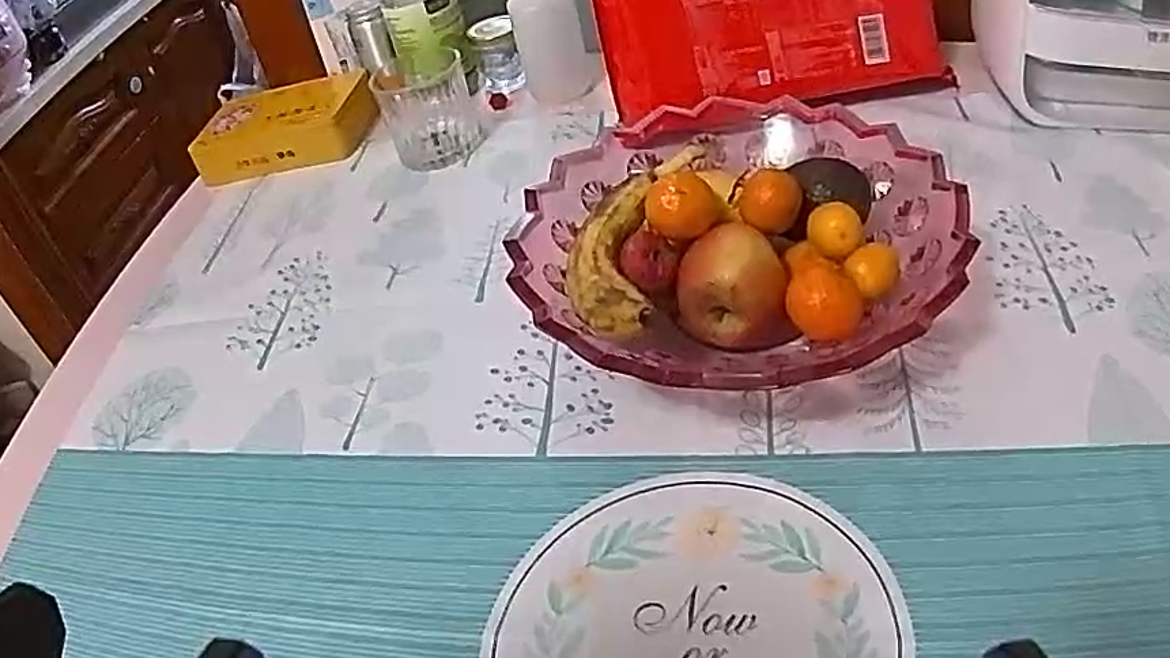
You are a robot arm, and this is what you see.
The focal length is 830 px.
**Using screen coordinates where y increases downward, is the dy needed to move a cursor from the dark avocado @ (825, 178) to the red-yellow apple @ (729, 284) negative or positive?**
positive

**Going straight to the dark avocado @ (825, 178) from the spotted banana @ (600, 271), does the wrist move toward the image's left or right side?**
right

